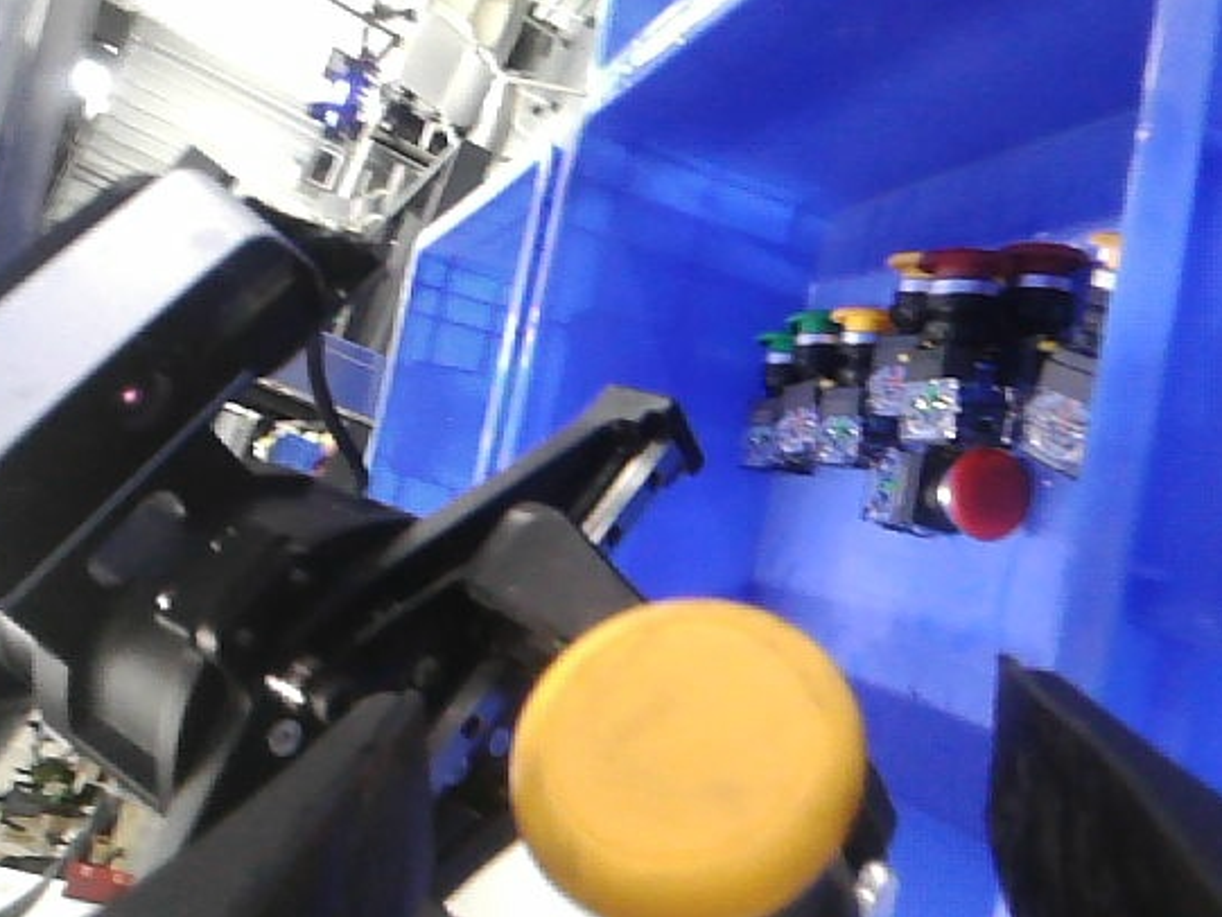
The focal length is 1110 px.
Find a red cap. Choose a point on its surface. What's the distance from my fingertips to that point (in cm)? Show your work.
Where the fingertips would meet: at (715, 765), depth ≈ 11.7 cm
Red cap: at (988, 479), depth ≈ 45.4 cm
Ahead = object depth - fingertip depth = 45.4 - 11.7 = 33.7 cm
Right of the fingertips ≈ 12.0 cm
Down from the fingertips ≈ -2.4 cm
Distance = √(ahead² + right² + down²) = √(33.7² + 12.0² + (-2.4)²) = 35.9 cm
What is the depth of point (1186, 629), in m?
0.21
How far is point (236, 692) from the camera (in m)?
0.18
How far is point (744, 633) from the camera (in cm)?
12.7
